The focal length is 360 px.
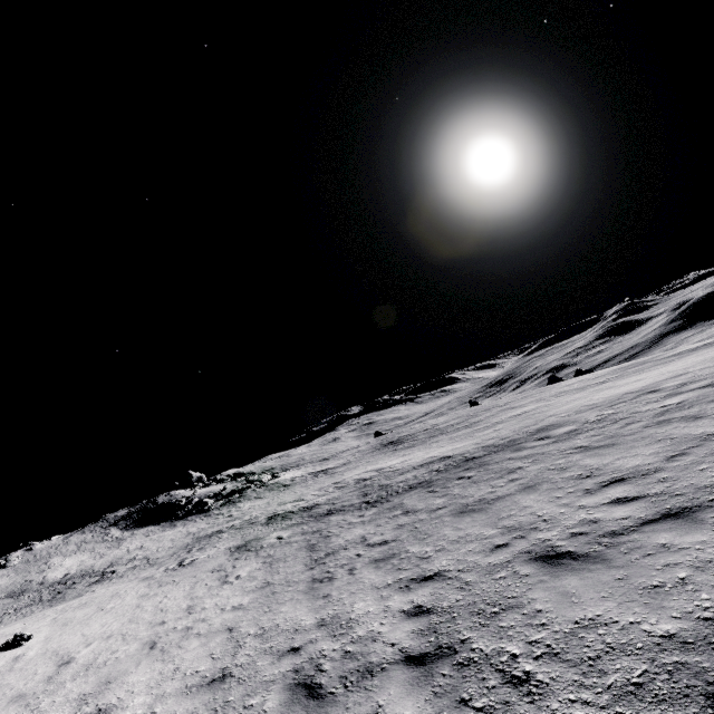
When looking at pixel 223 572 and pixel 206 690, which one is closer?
pixel 206 690

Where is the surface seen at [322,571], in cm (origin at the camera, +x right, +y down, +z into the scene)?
(-90, 570, 947)

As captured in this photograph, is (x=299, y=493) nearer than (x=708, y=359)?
No

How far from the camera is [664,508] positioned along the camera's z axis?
5527 millimetres

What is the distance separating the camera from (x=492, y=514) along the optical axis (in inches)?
332

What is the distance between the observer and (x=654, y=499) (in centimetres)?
593

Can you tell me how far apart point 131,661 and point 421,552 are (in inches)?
269

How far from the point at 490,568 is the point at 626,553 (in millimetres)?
2063

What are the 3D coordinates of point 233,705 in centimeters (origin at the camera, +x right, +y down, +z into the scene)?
(-181, 513, 525)

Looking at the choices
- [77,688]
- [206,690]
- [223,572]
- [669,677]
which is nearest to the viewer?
[669,677]

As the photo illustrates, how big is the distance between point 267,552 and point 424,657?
35.5ft

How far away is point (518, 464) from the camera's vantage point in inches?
467

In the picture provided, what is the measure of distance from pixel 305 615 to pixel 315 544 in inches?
207

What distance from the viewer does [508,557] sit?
6.15 metres

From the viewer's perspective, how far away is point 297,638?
647 cm

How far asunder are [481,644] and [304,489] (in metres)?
29.0

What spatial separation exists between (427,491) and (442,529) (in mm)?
4609

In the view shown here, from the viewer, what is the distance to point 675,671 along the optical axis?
3064 millimetres

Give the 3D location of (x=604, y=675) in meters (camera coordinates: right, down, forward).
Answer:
(2.29, 2.96, 3.31)

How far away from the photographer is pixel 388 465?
25328 millimetres

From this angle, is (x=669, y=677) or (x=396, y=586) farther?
(x=396, y=586)

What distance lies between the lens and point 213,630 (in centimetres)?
825

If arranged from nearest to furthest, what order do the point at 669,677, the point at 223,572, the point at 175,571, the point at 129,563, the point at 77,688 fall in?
1. the point at 669,677
2. the point at 77,688
3. the point at 223,572
4. the point at 175,571
5. the point at 129,563
